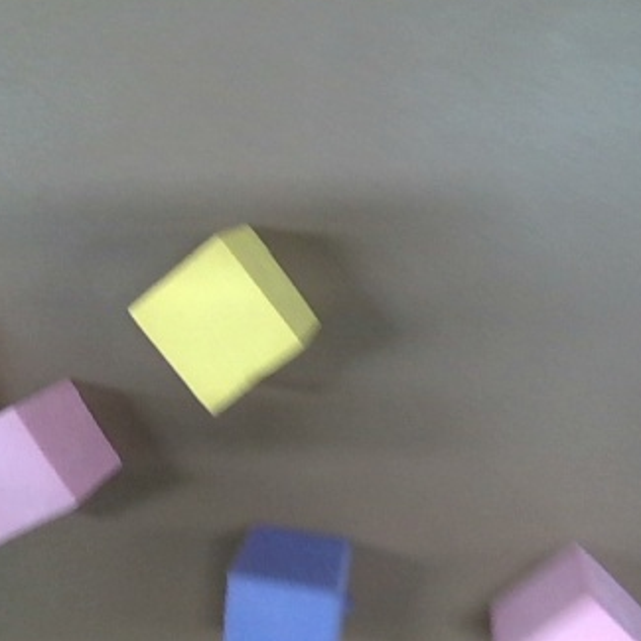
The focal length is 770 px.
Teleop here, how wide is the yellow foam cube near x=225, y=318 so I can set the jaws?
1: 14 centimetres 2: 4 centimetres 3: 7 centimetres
3: 7 centimetres
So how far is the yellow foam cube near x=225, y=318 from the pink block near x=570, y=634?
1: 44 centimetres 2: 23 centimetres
2: 23 centimetres
